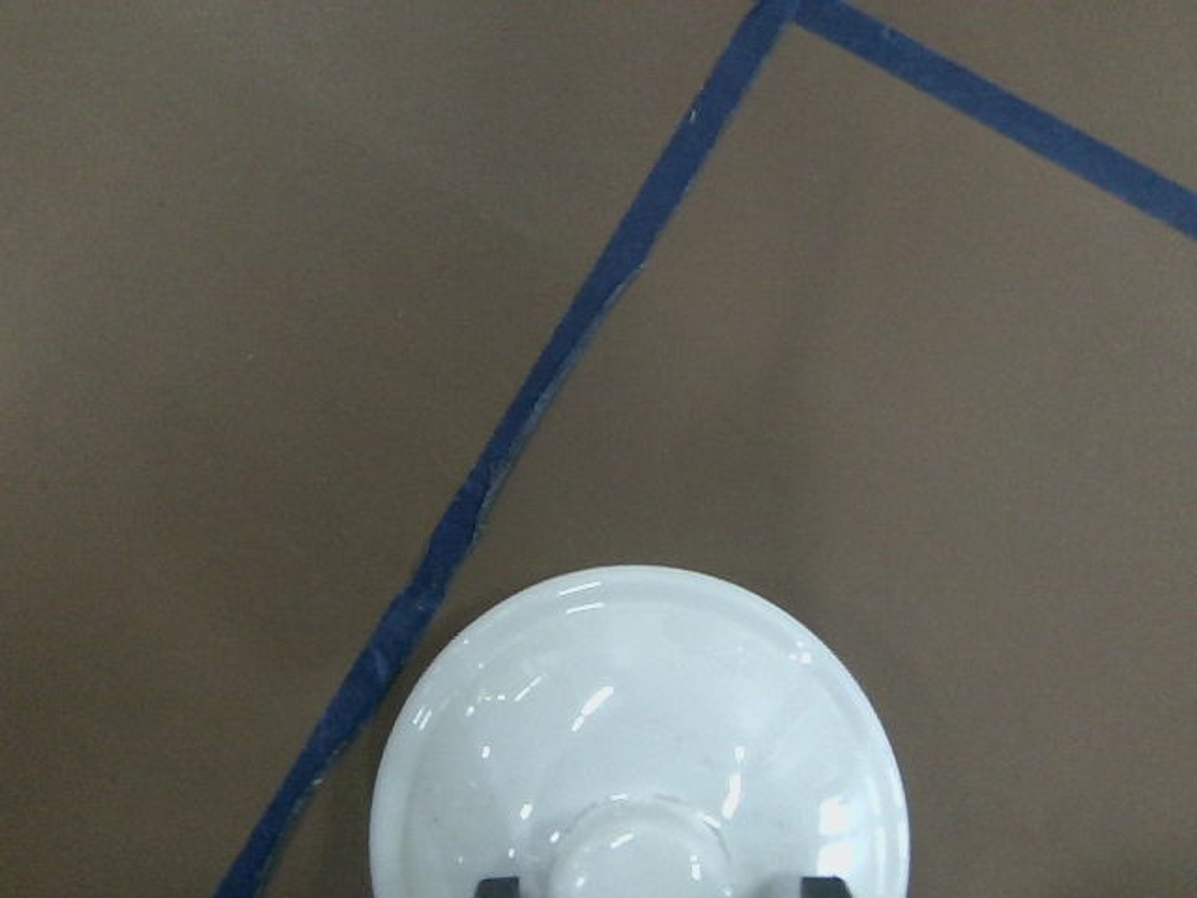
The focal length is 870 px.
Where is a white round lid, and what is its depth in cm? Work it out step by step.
Pixel: (633, 730)
Endpoints: (393, 732), (883, 732)
Apparent size = 883 - 393 = 490 px
True size ≈ 10.2 cm
Distance = focal length · true size / apparent size = 870 · 10.2 / 490 = 18.1 cm
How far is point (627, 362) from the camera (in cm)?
19.6
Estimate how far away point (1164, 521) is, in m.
0.190
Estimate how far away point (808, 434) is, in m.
0.193
